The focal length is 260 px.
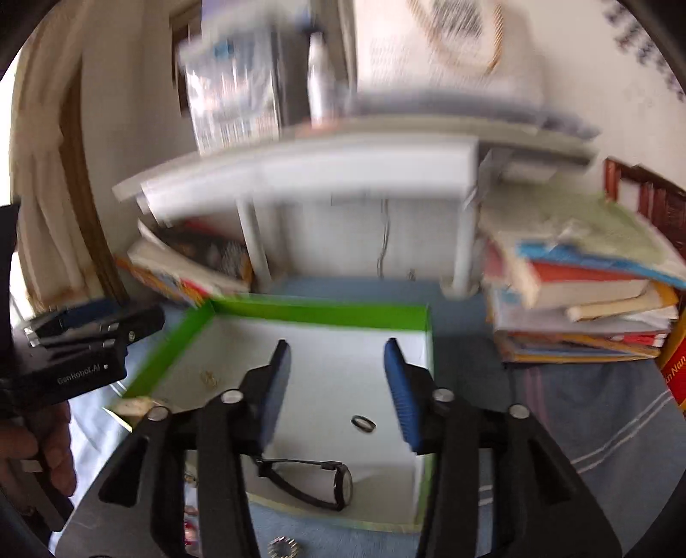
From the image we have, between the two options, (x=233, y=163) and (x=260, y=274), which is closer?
(x=233, y=163)

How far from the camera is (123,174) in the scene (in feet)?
1.307

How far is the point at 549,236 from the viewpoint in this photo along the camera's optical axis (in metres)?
0.164

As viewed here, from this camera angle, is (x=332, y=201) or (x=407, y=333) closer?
(x=407, y=333)

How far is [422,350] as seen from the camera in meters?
0.255

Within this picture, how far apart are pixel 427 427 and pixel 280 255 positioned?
0.470 meters

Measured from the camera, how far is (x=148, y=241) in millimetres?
357

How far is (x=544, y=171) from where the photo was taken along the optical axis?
0.128 m

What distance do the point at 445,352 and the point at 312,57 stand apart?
37.8cm

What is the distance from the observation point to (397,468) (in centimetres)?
17.7

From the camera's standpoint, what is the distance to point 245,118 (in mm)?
254

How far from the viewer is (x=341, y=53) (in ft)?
0.780

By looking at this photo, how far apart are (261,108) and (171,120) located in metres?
0.351

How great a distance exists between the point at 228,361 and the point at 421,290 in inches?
12.26

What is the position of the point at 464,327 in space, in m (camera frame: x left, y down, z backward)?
(-0.162, 0.062, -0.312)

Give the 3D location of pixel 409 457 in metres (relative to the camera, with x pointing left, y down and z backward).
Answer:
(-0.061, 0.154, -0.185)

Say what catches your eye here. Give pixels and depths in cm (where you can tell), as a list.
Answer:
- dark ring [362, 424]
- black watch [317, 476]: 17.4 cm

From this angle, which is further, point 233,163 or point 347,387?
point 347,387
